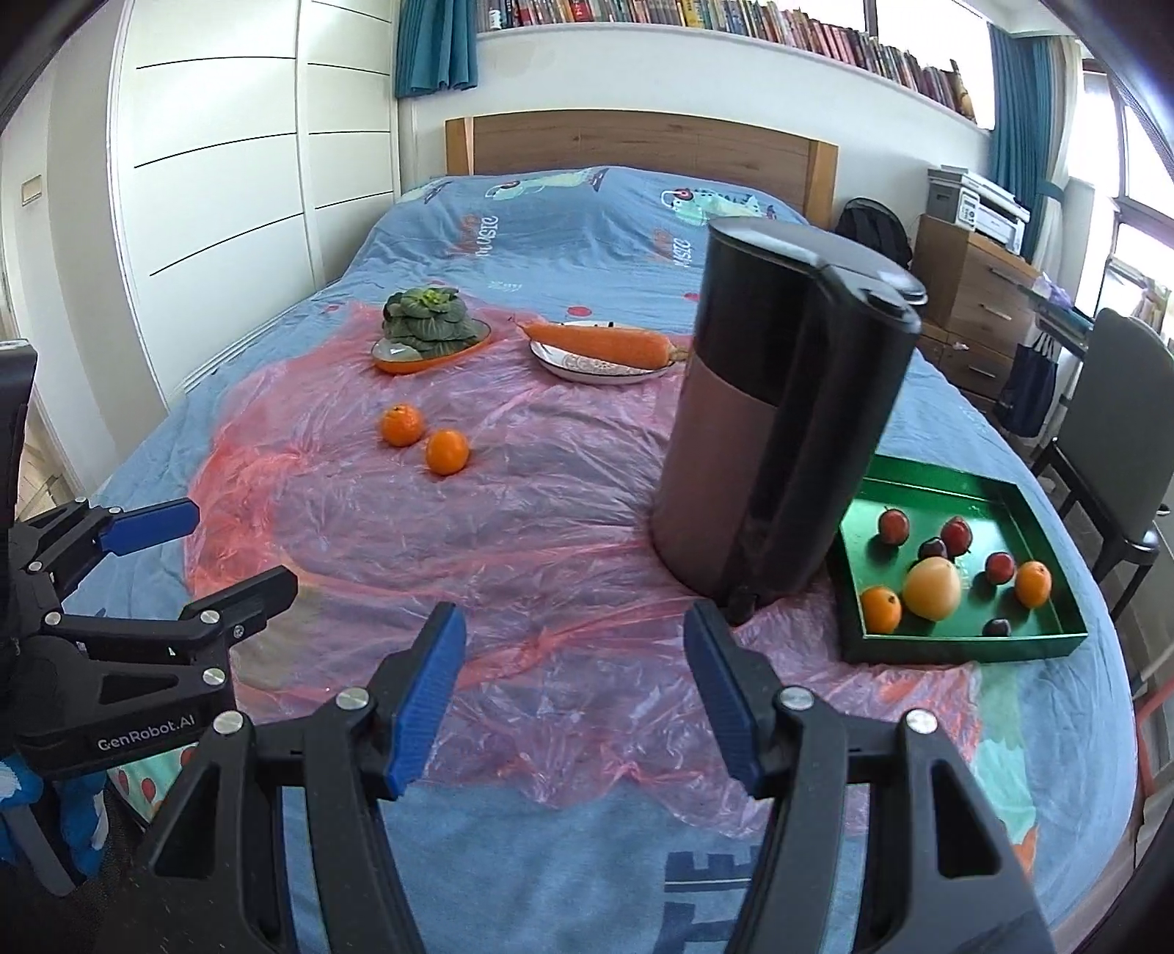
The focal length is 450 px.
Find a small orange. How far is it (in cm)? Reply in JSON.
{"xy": [446, 455], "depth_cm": 38.6}
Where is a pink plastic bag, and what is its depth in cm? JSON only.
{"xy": [577, 693], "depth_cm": 23.8}
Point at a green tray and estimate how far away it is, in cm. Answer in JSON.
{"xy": [927, 492], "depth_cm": 37.2}
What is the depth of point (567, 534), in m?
0.336
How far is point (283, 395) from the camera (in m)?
0.492
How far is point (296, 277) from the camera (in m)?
1.131
